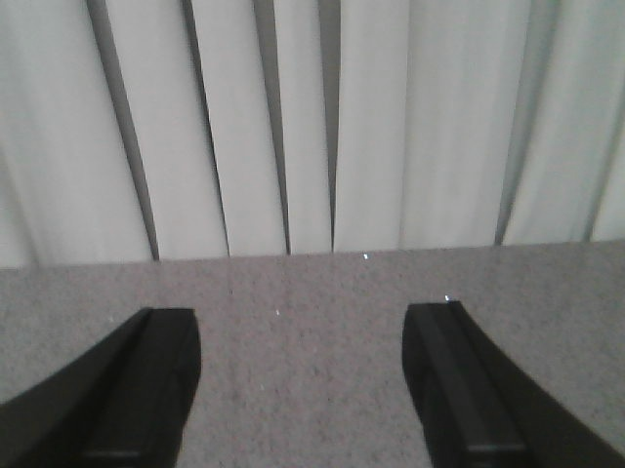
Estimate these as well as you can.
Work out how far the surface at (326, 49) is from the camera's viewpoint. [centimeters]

55.3 cm

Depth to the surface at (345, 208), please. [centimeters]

64.0 cm

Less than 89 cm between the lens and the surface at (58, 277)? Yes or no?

yes

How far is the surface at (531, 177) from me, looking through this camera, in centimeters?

63.3 cm

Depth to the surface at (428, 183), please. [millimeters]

652 mm

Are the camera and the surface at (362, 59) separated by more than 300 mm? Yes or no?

yes

